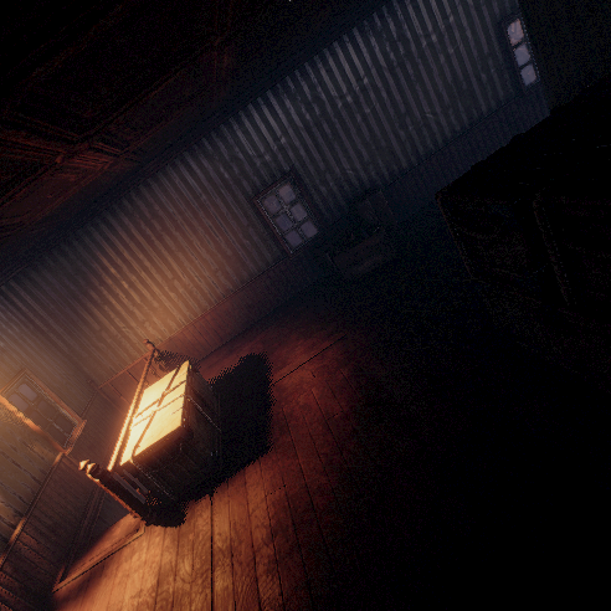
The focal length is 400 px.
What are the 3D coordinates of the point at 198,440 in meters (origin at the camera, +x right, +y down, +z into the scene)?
(-1.43, 1.79, 5.06)

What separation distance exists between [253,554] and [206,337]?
233 inches

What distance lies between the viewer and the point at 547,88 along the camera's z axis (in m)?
5.20

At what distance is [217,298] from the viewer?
8.94m

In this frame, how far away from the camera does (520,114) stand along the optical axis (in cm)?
929

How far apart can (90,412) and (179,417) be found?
4238 mm

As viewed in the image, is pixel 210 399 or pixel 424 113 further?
pixel 424 113

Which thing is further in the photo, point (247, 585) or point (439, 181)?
point (439, 181)

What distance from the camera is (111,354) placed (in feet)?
28.7

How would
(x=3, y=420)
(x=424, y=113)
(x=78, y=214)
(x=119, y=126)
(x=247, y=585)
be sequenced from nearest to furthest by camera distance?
(x=247, y=585)
(x=119, y=126)
(x=3, y=420)
(x=78, y=214)
(x=424, y=113)

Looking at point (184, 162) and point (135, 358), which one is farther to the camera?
point (135, 358)

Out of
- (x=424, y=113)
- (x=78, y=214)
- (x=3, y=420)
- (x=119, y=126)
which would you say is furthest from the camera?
(x=424, y=113)

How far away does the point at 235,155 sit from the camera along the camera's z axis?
27.0 ft

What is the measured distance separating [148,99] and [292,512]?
14.5 ft

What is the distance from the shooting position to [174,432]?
16.0ft

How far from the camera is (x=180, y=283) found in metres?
8.66

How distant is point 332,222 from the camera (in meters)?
9.05

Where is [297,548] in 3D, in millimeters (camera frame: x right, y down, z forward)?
(-82, 2261, 3530)

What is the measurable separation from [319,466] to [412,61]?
319 inches

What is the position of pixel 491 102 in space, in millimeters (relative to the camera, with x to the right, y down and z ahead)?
(3908, -4277, 9105)

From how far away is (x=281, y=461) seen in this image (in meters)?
4.67

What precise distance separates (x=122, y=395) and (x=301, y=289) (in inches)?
192

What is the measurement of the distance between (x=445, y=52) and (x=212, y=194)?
547 centimetres
